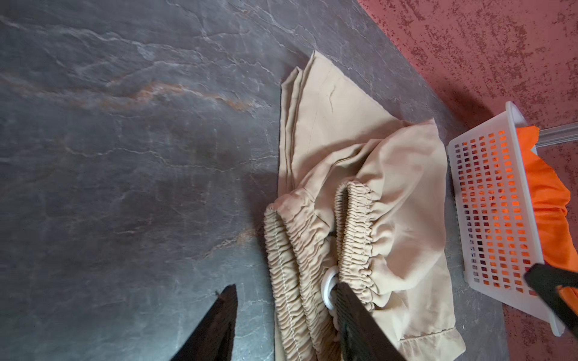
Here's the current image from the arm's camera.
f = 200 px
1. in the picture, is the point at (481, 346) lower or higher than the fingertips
The point at (481, 346) is lower in the picture.
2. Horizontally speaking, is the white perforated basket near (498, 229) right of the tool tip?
yes
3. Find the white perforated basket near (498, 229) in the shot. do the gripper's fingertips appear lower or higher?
In the shot, the gripper's fingertips appear lower than the white perforated basket near (498, 229).
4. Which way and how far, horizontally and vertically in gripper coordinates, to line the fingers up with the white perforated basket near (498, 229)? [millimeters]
It's 364 mm right and 139 mm down.
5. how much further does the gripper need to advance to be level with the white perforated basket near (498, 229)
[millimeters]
The white perforated basket near (498, 229): 207 mm.
